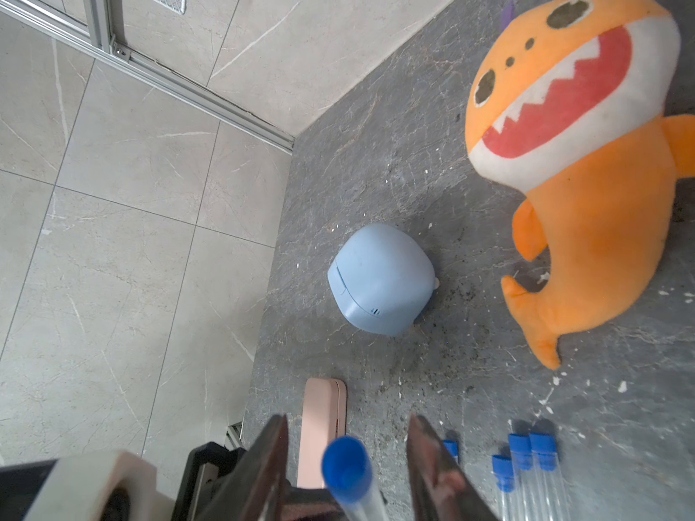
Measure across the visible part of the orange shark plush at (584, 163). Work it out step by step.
Physical span ≈ 16.3 cm
Edge pixels: (489, 51), (661, 254)
Span in pixels = √((661 - 489)² + (254 - 51)²) = 266 px
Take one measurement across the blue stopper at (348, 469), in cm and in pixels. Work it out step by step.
Physical span ≈ 1.5 cm
Edge pixels: (323, 478), (370, 462)
Span in pixels = √((370 - 323)² + (478 - 462)²) = 50 px
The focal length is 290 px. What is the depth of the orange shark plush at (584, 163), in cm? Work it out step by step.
Depth = focal length · physical span / span in pixels = 290 · 16.3 / 266 = 17.8 cm
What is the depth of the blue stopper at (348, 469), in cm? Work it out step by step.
Depth = focal length · physical span / span in pixels = 290 · 1.5 / 50 = 8.7 cm
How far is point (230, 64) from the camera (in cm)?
61.4
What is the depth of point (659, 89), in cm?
16.0
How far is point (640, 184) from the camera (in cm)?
15.8
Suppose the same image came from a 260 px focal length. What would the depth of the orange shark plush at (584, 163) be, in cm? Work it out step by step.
Depth = focal length · physical span / span in pixels = 260 · 16.3 / 266 = 15.9 cm
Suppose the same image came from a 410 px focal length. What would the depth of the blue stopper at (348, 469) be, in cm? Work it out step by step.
Depth = focal length · physical span / span in pixels = 410 · 1.5 / 50 = 12.3 cm
